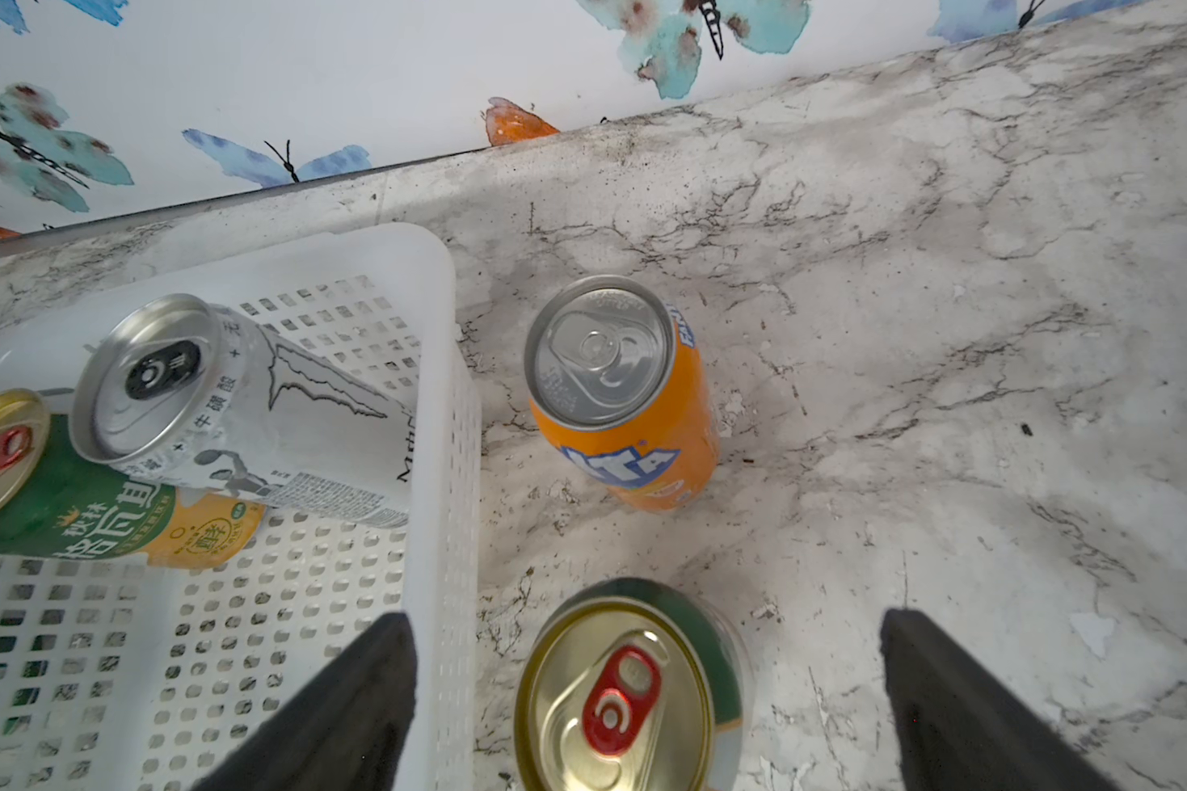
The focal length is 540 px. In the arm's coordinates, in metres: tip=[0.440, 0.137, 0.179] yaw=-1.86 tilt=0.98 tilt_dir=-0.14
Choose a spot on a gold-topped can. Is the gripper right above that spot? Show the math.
Gold-topped can: pixel (628, 717)
Going straight down, the gripper lands at: (682, 652)
Gap right in the image ~ -0.016 m
Gap up in the image ~ -0.014 m
Image right, in the arm's axes = (cos(yaw), sin(yaw)) = (cos(-1.86), sin(-1.86)) = (-0.285, -0.958)
Image up, in the arm's axes = (-sin(yaw), cos(yaw)) = (0.958, -0.285)
Move = gap right * image right + gap up * image up = -0.016 * (-0.285, -0.958) + (-0.014) * (0.958, -0.285) = (-0.009, 0.019) m
Target = tip + move = (0.440, 0.137) + (-0.009, 0.019) = (0.431, 0.156) m
Length of the move = sqrt((-0.009)**2 + 0.019**2) = 0.021 m
Lined up (within 0.02 m)? 0.021 >= 0.02, so no
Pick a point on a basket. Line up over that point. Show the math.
Basket: pixel (62, 687)
Going straight down, the gripper lands at: (682, 652)
Gap right in the image ~ -0.314 m
Gap up in the image ~ -0.017 m
Image right, in the arm's axes = (cos(yaw), sin(yaw)) = (cos(-1.86), sin(-1.86)) = (-0.285, -0.958)
Image up, in the arm's axes = (-sin(yaw), cos(yaw)) = (0.958, -0.285)
Move = gap right * image right + gap up * image up = -0.314 * (-0.285, -0.958) + (-0.017) * (0.958, -0.285) = (0.073, 0.306) m
Target = tip + move = (0.440, 0.137) + (0.073, 0.306) = (0.513, 0.443) m
Length of the move = sqrt(0.073**2 + 0.306**2) = 0.315 m
Lined up to begin with (within 0.02 m)? 0.315 >= 0.02, so no
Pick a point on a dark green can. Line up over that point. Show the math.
Dark green can: pixel (14, 492)
Going straight down, the gripper lands at: (682, 652)
Gap right in the image ~ -0.257 m
Gap up in the image ~ 0.048 m
Image right, in the arm's axes = (cos(yaw), sin(yaw)) = (cos(-1.86), sin(-1.86)) = (-0.285, -0.958)
Image up, in the arm's axes = (-sin(yaw), cos(yaw)) = (0.958, -0.285)
Move = gap right * image right + gap up * image up = -0.257 * (-0.285, -0.958) + 0.048 * (0.958, -0.285) = (0.119, 0.233) m
Target = tip + move = (0.440, 0.137) + (0.119, 0.233) = (0.559, 0.370) m
Length of the move = sqrt(0.119**2 + 0.233**2) = 0.262 m
Lined up to begin with (within 0.02 m)? 0.262 >= 0.02, so no
